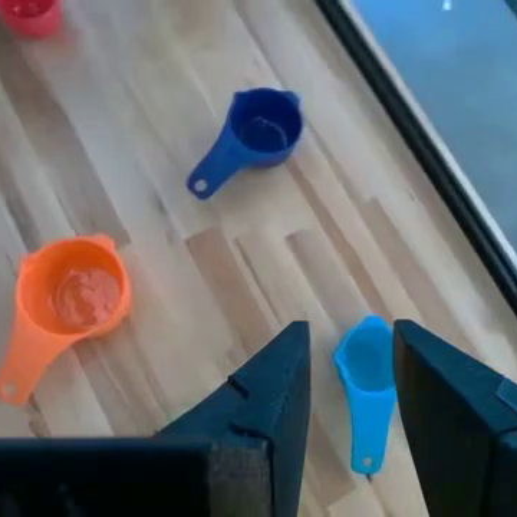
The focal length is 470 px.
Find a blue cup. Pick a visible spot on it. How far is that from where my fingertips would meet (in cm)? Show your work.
Where the fingertips would meet: pixel (360, 341), depth ≈ 10.9 cm
Blue cup: pixel (262, 129), depth ≈ 50.7 cm
Forward = object depth − fingertip depth = 50.7 − 10.9 = 39.8 cm
Right of the fingertips ≈ -6.8 cm
Down from the fingertips ≈ -16.2 cm
Straight-line distance = √(forward² + right² + down²) = √(39.8² + (-6.8)² + (-16.2)²) = 43.5 cm
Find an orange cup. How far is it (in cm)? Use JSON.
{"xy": [72, 296], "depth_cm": 43.3}
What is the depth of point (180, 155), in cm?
49.1
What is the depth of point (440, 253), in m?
0.52
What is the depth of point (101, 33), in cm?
51.2
